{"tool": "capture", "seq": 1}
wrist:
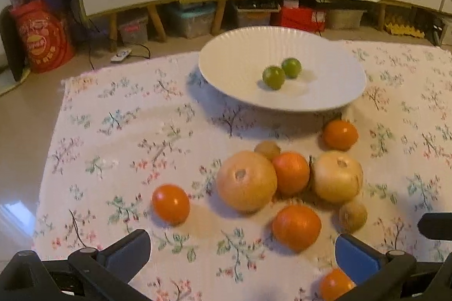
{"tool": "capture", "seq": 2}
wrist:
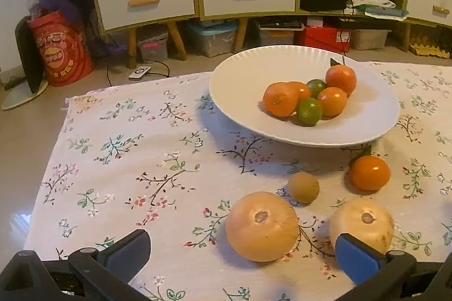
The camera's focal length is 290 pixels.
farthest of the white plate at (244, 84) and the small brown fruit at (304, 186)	white plate
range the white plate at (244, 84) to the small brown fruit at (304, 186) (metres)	0.161
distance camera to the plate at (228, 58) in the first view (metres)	0.374
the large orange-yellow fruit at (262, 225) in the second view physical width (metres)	0.051
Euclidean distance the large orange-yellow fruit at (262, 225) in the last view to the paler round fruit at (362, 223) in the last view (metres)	0.072
